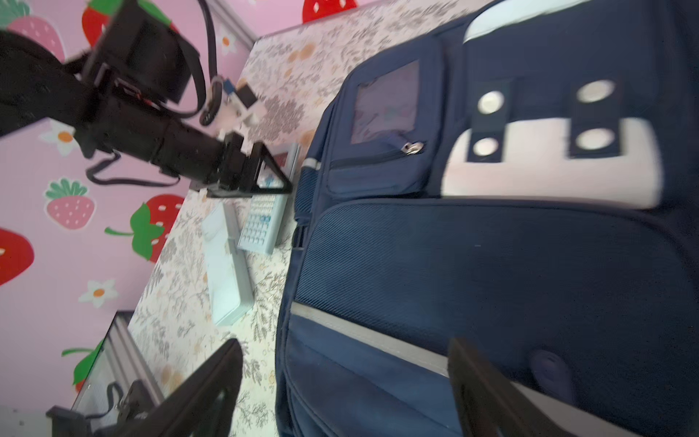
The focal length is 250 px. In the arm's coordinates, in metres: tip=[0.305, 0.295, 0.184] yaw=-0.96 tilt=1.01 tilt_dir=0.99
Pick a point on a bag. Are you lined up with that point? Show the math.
Bag: pixel (492, 264)
Going straight down, the gripper lands at: (411, 344)
Error right in the image ~ 0.057 m
Error up in the image ~ 0.043 m
Image right, in the arm's axes = (cos(yaw), sin(yaw)) = (cos(-0.96), sin(-0.96)) = (0.574, -0.819)
Image up, in the arm's axes = (-sin(yaw), cos(yaw)) = (0.819, 0.574)
Move = error right * image right + error up * image up = 0.057 * (0.574, -0.819) + 0.043 * (0.819, 0.574) = (0.068, -0.022) m
Target = tip + move = (0.305, 0.295) + (0.068, -0.022) = (0.373, 0.273) m
Distance to move = sqrt(0.068**2 + (-0.022)**2) = 0.071 m
Lined up (within 0.02 m)? 0.071 >= 0.02, so no
